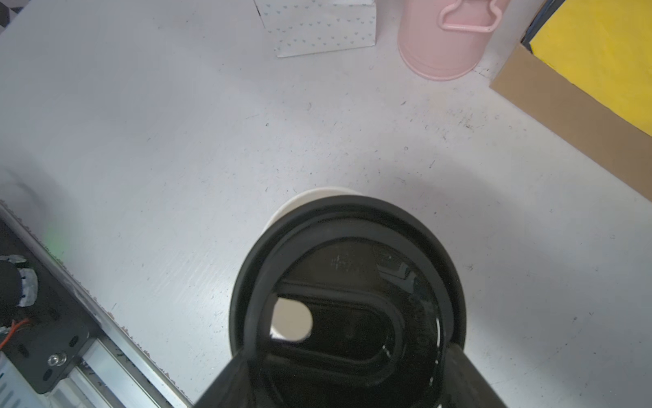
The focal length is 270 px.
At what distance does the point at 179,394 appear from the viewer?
0.849ft

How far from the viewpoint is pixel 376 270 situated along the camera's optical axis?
0.10 meters

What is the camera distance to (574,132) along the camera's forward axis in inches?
9.31

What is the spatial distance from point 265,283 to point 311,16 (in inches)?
9.65

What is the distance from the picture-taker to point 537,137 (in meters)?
0.26

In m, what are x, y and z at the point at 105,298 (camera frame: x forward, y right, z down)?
(0.287, -0.222, 0.089)

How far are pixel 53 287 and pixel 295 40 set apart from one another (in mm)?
324

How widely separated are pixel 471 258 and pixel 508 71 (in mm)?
162

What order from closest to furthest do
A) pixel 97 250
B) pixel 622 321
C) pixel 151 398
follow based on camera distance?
pixel 622 321 → pixel 151 398 → pixel 97 250

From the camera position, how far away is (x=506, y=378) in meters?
0.22

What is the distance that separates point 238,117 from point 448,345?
0.29 metres

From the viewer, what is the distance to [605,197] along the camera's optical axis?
23.7 cm

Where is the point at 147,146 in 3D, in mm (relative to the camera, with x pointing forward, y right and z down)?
(315, -198, -59)

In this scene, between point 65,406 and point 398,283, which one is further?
point 65,406

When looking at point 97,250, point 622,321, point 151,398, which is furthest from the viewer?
point 97,250

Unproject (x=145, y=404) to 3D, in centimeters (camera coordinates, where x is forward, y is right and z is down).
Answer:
(26.0, -16.5, 17.2)

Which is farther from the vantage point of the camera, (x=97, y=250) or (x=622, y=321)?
(x=97, y=250)

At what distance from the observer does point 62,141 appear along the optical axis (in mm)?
332

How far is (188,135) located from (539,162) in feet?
1.18

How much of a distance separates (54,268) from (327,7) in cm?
36.4

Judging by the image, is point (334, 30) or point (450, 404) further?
point (334, 30)

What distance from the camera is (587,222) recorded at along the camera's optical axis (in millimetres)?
235

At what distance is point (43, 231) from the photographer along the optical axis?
1.023 ft
